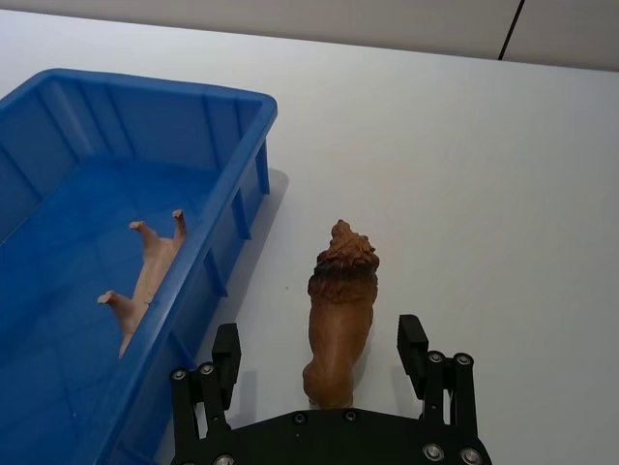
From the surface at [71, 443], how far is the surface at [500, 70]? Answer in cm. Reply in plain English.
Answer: From the surface at [71, 443] to the surface at [500, 70] it is 50.1 cm.
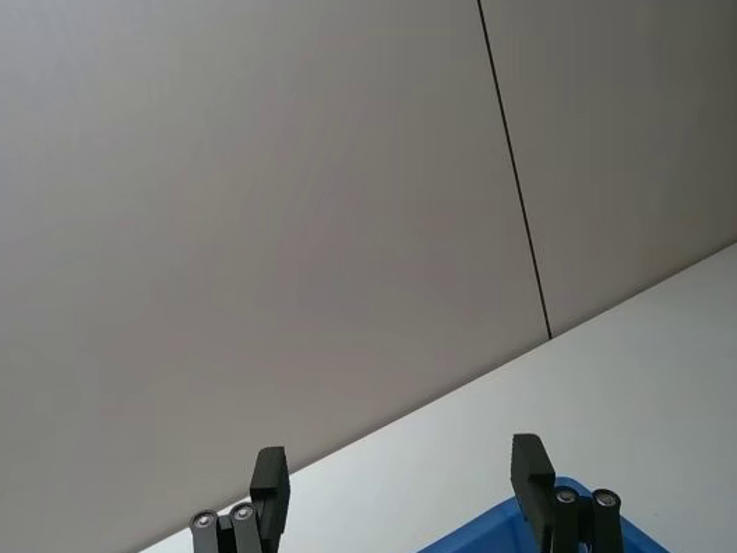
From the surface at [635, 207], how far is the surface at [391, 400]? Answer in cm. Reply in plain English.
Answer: From the surface at [635, 207] to the surface at [391, 400] it is 40.3 cm.
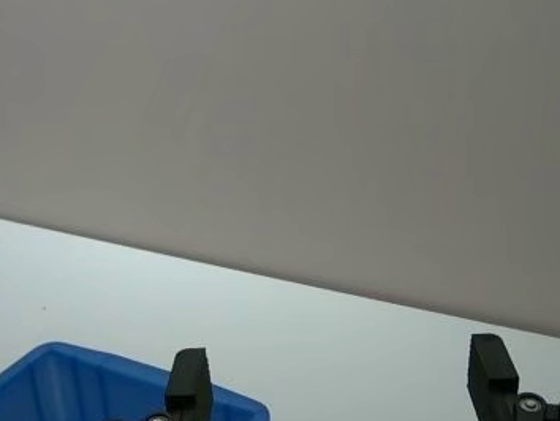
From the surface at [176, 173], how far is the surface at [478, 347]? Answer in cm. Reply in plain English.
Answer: From the surface at [176, 173] to the surface at [478, 347] it is 55.2 cm.
